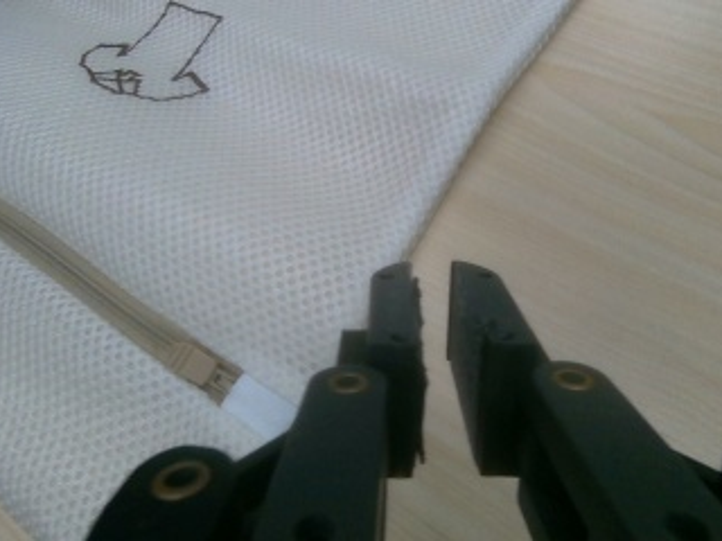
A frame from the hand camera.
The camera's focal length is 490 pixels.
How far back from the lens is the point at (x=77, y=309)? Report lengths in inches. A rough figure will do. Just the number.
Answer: 7
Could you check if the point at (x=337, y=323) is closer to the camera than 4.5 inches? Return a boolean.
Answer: false
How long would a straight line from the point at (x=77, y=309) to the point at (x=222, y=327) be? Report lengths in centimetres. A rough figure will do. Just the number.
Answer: 6
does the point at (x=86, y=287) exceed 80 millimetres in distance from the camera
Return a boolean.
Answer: true
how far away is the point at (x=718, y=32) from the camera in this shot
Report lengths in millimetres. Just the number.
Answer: 180
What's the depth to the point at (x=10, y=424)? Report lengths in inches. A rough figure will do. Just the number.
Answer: 7
